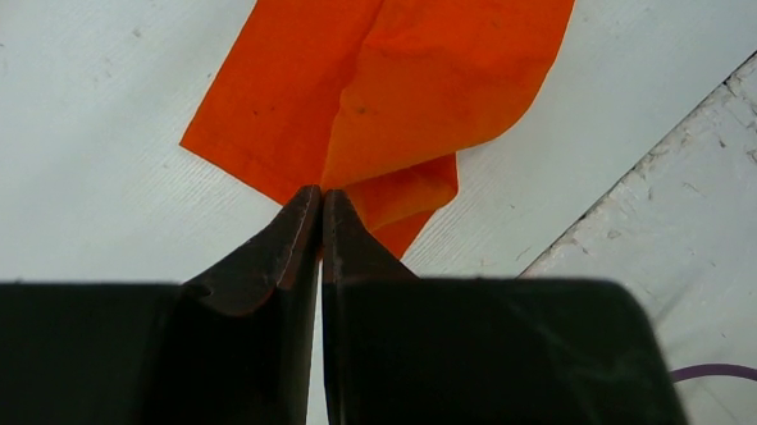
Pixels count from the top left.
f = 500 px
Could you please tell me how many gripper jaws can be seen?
Two.
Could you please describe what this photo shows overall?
A folded orange cloth lies on a pale, slightly marked surface, with the dark jaws of a gripper reaching in from the bottom and meeting at the cloth's lower part. A worn edge runs diagonally on the right, and a thin purple, cord-like curve shows near the lower right corner.
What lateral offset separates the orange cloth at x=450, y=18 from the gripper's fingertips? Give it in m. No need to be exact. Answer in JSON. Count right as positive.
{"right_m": 0.08}
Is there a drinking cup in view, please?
No, there isn't.
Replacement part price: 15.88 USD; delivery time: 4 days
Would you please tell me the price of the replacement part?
15.88 USD
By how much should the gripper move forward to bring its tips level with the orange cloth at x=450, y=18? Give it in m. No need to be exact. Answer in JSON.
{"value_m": 0.22}
